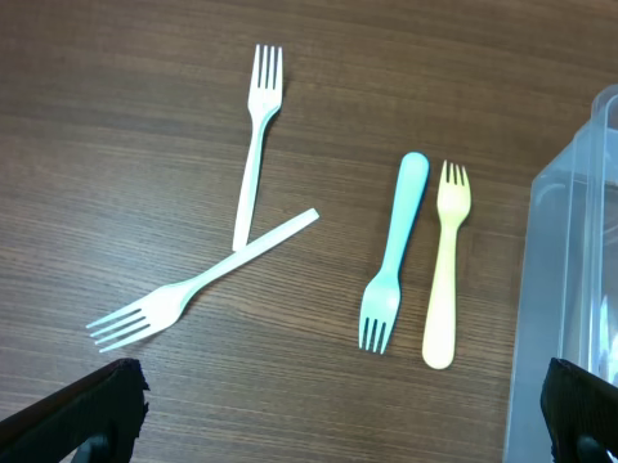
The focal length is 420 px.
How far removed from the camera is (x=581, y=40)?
37.5 cm

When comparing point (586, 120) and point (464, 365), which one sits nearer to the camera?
point (464, 365)

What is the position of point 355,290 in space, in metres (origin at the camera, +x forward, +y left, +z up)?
(0.297, -0.034, -0.042)

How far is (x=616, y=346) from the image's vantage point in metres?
0.282

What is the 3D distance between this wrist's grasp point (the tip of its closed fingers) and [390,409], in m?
0.200

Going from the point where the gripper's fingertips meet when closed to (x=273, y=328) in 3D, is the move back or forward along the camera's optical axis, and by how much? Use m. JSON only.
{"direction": "forward", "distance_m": 0.194}

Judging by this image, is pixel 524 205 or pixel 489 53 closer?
pixel 524 205

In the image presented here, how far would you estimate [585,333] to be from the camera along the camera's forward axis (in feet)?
0.647

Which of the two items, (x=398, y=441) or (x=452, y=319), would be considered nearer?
(x=398, y=441)

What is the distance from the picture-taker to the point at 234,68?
0.360 metres

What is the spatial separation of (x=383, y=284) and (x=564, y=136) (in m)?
0.210

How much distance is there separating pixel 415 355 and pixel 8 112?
0.360m

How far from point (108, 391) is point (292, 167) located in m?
0.259

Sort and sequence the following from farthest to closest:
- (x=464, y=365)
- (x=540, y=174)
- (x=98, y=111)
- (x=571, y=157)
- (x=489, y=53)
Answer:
(x=489, y=53), (x=98, y=111), (x=540, y=174), (x=464, y=365), (x=571, y=157)

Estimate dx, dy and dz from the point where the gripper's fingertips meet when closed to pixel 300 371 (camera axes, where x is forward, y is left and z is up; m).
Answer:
(0.185, 0.013, -0.059)

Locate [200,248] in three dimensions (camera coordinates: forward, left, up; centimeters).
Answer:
(30.8, 7.7, -1.2)

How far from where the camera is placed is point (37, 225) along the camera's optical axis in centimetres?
31.4

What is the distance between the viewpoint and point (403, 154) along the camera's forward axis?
1.094ft

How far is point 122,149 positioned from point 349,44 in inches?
8.25

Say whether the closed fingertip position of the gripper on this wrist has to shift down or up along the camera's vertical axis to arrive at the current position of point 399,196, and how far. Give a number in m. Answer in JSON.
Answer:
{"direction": "up", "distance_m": 0.061}

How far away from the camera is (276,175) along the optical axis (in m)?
0.327

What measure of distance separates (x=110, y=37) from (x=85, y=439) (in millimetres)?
378

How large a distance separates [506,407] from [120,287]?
0.276 metres

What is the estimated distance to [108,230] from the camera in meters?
0.312

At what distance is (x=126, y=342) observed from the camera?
0.938 feet

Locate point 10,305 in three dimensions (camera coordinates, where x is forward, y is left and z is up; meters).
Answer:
(0.295, 0.198, -0.049)

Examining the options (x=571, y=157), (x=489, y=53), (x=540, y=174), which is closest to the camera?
(x=571, y=157)
